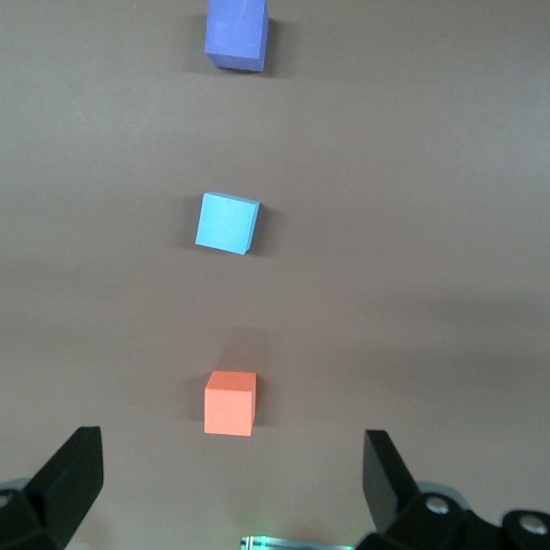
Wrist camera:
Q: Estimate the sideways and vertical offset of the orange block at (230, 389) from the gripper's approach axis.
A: Left by 3.3 cm, down by 13.1 cm
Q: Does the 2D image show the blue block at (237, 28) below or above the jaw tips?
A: Above
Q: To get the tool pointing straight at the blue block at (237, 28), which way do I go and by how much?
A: Left by 1.8 cm, up by 28.7 cm
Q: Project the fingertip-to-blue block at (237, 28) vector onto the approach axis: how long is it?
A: 34.1 cm
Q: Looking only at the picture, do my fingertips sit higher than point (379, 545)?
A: Yes
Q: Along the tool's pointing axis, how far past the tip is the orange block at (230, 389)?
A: 39.4 cm
